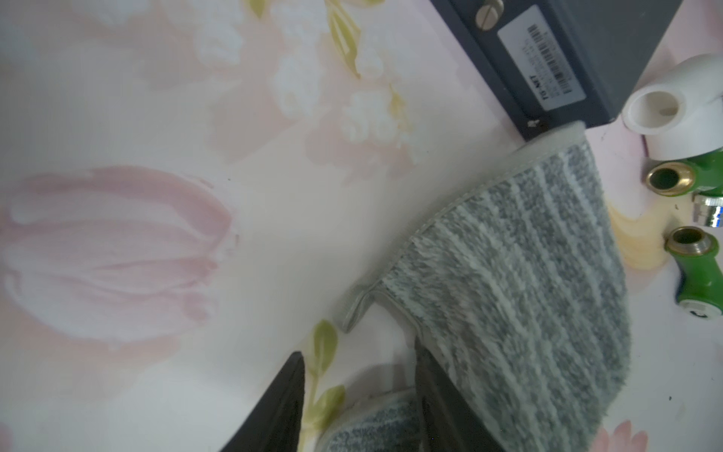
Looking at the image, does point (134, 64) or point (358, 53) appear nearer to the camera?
point (134, 64)

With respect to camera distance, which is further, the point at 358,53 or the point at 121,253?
the point at 358,53

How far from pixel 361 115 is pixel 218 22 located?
0.229ft

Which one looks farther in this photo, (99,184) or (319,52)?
(319,52)

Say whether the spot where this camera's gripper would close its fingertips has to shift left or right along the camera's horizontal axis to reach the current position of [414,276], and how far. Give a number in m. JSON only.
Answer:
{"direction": "right", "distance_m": 0.026}

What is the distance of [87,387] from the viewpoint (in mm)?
96

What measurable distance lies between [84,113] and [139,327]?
78mm

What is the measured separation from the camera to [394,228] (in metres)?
0.138

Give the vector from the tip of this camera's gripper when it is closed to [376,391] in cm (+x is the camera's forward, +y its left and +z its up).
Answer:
(4.3, -1.0, -3.6)

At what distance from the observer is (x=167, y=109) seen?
0.328 feet

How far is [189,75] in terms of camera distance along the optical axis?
0.102 m

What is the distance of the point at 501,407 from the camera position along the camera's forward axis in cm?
9.3

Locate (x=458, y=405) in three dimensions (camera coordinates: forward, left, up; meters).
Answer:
(0.068, -0.027, -0.046)

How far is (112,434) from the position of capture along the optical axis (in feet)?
0.325

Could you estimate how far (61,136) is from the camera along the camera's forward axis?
90mm

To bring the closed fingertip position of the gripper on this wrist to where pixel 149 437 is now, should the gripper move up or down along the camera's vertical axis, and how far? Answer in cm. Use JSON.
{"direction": "down", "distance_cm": 3.2}

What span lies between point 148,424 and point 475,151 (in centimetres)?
20.3

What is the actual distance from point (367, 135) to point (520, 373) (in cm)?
11.5

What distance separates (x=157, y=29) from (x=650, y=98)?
0.998 feet

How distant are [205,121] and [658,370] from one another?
42.1cm

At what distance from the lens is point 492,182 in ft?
0.374

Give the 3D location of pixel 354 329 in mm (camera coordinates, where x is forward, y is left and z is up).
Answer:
(132, 2, -53)

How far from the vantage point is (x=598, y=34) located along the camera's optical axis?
119 mm

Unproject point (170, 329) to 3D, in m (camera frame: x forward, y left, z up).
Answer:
(0.104, 0.077, -0.041)

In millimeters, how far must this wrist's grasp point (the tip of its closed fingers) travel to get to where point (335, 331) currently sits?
36
